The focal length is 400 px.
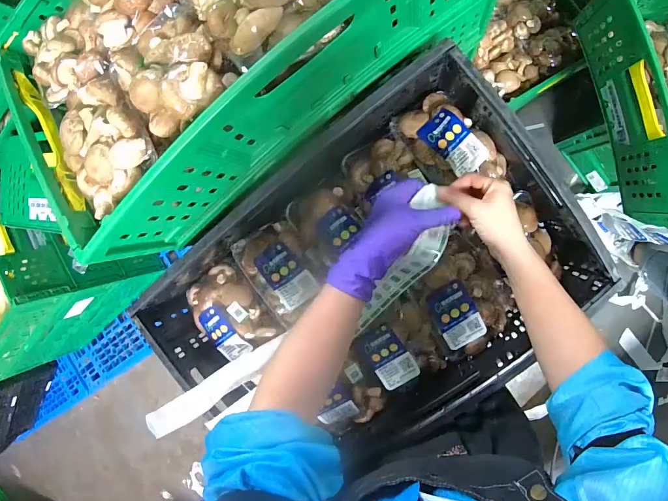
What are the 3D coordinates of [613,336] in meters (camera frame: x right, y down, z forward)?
(0.836, 0.264, 0.974)

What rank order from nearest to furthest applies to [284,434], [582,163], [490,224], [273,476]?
1. [273,476]
2. [284,434]
3. [490,224]
4. [582,163]

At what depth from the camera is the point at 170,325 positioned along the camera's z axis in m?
0.614

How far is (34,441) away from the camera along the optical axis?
5.316ft

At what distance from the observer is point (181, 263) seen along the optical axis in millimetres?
512

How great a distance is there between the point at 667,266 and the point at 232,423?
3.187 ft

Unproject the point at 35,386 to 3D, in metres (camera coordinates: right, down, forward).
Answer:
(-1.275, 0.606, 1.310)

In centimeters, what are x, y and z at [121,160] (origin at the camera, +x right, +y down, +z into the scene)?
(-20.5, -8.5, 34.3)

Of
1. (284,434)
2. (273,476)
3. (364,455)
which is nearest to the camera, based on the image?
(273,476)

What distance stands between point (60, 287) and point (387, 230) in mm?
774

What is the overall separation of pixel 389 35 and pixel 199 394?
0.533 metres

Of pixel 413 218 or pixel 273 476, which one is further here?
pixel 413 218

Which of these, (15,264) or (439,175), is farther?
(15,264)

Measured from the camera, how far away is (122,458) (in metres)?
1.555

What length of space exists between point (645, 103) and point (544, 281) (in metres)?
0.338

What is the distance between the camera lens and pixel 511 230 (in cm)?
39.6

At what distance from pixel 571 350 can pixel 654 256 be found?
73.6 cm

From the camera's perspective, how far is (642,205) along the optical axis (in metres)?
0.503

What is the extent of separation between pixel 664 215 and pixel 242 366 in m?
0.684

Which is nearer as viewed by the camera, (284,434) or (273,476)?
(273,476)

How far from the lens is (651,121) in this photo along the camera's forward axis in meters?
0.419

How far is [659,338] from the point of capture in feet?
2.914

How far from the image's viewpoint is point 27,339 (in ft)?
2.725
